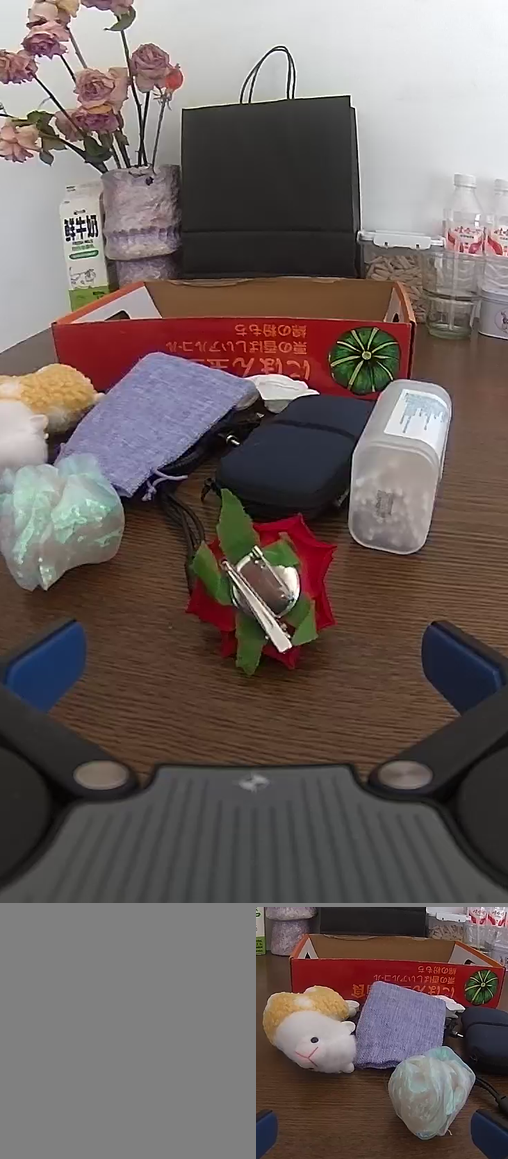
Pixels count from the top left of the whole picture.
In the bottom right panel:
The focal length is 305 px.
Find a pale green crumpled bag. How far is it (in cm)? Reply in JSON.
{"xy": [429, 1090], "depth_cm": 20.6}
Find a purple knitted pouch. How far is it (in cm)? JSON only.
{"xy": [400, 1025], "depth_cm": 32.6}
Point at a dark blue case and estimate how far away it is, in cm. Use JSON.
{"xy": [495, 1039], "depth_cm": 31.5}
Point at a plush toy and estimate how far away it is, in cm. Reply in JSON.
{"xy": [312, 1029], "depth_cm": 27.4}
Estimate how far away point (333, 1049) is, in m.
0.265
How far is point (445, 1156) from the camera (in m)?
0.208
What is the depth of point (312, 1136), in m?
0.221
